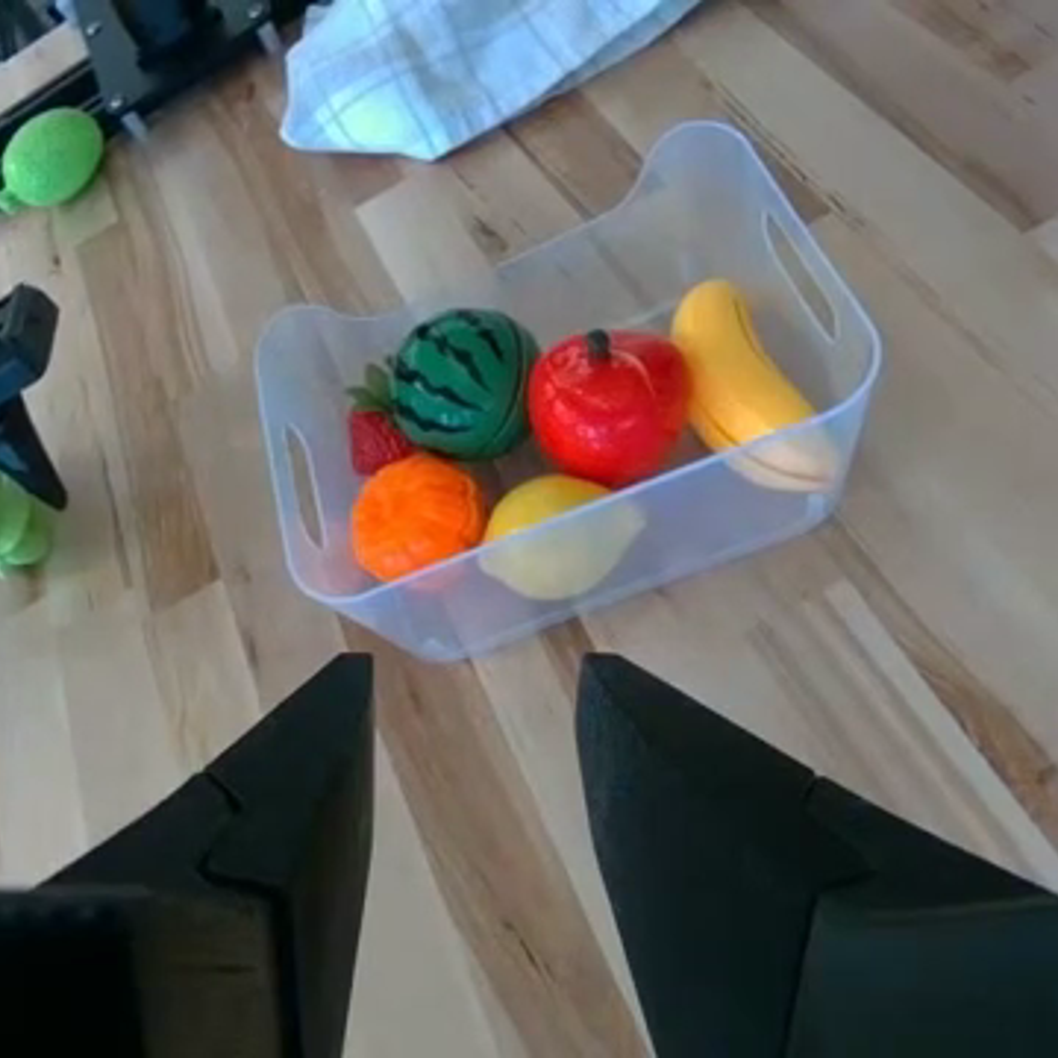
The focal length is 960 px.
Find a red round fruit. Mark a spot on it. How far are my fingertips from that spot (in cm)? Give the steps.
Where the fingertips would meet: pixel (495, 706), depth ~ 11.0 cm
Red round fruit: pixel (612, 383), depth ~ 32.6 cm
Forward = object depth - fingertip depth = 32.6 - 11.0 = 21.6 cm
Right of the fingertips ~ 6.0 cm
Down from the fingertips ~ -7.2 cm
Distance = sqrt(forward**2 + right**2 + down**2) = sqrt(21.6**2 + 6.0**2 + (-7.2)**2) = 23.5 cm
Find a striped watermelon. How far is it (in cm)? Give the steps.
Location: (462, 362)
Opposite edges: (464, 310), (464, 456)
Size in pixels = 456 - 310 = 146 px
Actual size ~ 5.6 cm
Distance = focal length * actual size / size in pixels = 960 * 5.6 / 146 = 36.8 cm
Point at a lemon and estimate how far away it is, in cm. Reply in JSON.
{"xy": [553, 562], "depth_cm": 30.3}
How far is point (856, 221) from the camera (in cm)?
38.8
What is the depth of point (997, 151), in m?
0.378
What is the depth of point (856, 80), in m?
0.421
